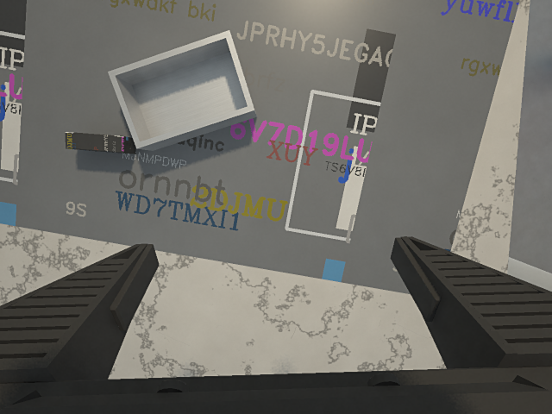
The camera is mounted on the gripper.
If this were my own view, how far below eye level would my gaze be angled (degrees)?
82°.
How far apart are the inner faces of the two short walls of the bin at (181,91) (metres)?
0.10 m.
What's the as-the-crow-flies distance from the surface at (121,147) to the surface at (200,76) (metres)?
0.10 m.
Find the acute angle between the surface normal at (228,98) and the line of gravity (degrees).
0°.
